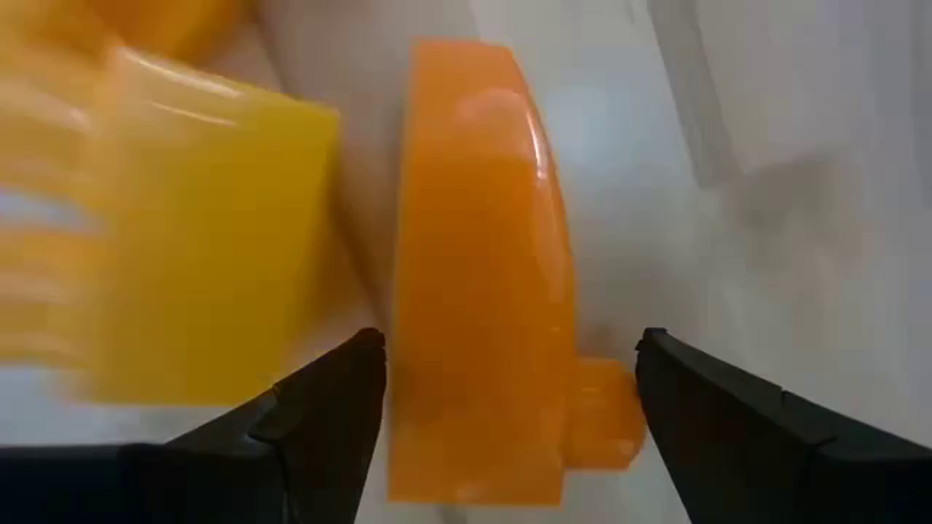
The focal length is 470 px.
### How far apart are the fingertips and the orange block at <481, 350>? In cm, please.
1.2

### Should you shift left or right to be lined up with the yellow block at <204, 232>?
left

